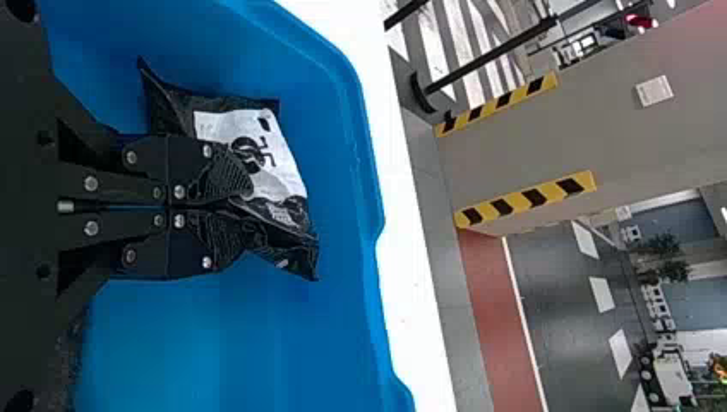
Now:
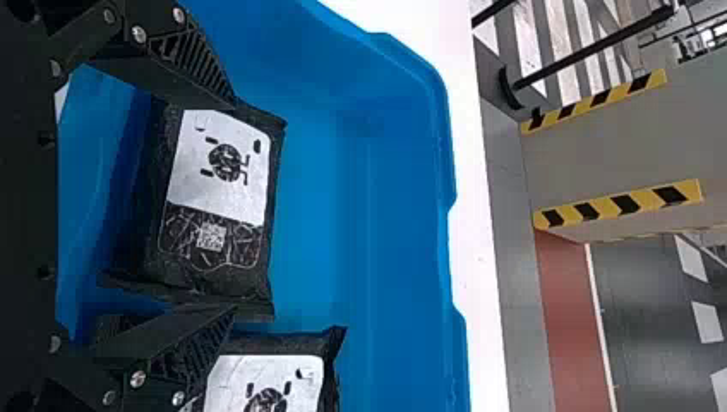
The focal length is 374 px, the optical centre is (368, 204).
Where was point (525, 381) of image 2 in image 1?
[462, 380]
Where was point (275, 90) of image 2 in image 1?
[105, 84]
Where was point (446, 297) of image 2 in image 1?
[384, 370]
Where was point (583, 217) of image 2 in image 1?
[499, 212]
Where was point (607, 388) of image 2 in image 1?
[533, 371]
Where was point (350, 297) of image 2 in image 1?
[249, 380]
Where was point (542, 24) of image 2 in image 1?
[445, 32]
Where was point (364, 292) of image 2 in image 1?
[269, 369]
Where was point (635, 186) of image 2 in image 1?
[541, 180]
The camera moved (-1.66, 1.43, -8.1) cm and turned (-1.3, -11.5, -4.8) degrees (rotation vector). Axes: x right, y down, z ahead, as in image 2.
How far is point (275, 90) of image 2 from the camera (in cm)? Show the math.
Same point in image 1: (105, 84)
Lens distortion: small
Corrected for the turn = (105, 84) rotated by (1.3, 11.5, 4.8) degrees = (213, 71)
Disparity in x = 213 - 275 = -62 px
Pixels from centre = 213 - 368 = -155 px
Depth = (focal length · move right - pixels from centre · move ahead) / disparity = (374 · (-1.66) - (-155) · (-8.1)) / (-62) = (-620.84 - 1255.5) / (-62) = -1876.34 / (-62) = 30.3 cm
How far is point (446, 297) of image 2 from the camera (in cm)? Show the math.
Same point in image 1: (384, 370)
Lens distortion: small
Corrected for the turn = (384, 370) rotated by (1.3, 11.5, 4.8) degrees = (446, 368)
Disparity in y = 368 - 297 = 71 px
Pixels from centre = 368 - 204 = 164 px
Depth = (focal length · move down - pixels from centre · move ahead) / disparity = (374 · 1.43 - 164 · (-8.1)) / 71 = (534.82 - (-1328.4)) / 71 = 1863.22 / 71 = 26.2 cm
